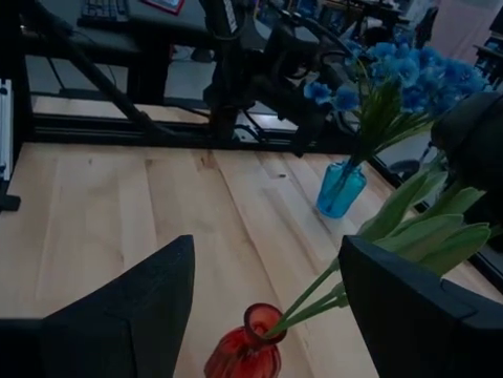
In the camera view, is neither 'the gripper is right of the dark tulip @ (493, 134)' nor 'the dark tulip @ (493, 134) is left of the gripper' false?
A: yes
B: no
B
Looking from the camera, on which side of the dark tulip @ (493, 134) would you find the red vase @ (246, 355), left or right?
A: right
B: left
B
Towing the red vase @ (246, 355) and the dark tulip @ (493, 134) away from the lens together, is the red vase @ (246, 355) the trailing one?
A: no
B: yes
A
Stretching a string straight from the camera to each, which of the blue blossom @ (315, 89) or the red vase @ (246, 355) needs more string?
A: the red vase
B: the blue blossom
B
